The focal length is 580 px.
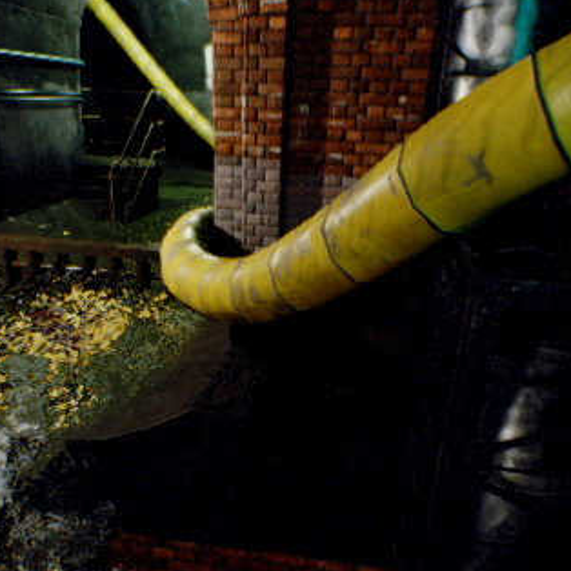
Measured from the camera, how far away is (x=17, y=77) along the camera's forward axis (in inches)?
350

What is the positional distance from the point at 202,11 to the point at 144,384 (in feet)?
39.5

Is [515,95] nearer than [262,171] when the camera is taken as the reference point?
Yes

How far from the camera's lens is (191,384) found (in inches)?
150

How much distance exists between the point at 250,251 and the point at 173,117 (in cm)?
1104

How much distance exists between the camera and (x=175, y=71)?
591 inches

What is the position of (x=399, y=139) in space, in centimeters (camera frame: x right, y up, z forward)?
(91, 114, 500)

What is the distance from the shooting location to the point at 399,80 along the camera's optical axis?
4.89 metres

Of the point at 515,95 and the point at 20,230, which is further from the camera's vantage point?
the point at 20,230

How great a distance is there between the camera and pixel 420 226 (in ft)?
7.36

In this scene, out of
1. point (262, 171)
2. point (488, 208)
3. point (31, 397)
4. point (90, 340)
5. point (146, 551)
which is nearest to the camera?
point (488, 208)

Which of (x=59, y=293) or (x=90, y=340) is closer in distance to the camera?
(x=90, y=340)

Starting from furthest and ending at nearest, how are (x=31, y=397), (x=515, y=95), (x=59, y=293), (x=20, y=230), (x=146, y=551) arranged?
(x=20, y=230) → (x=59, y=293) → (x=31, y=397) → (x=146, y=551) → (x=515, y=95)

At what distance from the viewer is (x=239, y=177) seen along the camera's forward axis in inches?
210

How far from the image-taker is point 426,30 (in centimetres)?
477

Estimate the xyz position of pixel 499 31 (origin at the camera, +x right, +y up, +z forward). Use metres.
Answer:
(1.20, 1.39, 3.58)

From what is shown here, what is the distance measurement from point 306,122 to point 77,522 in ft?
11.7

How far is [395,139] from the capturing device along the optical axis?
5.00 m

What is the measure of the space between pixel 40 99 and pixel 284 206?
5925mm

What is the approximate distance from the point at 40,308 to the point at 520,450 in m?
5.43

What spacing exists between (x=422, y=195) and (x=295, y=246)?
78 cm

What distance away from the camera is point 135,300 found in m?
6.11

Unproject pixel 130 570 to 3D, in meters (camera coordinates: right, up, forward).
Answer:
(-1.11, -2.02, 3.84)
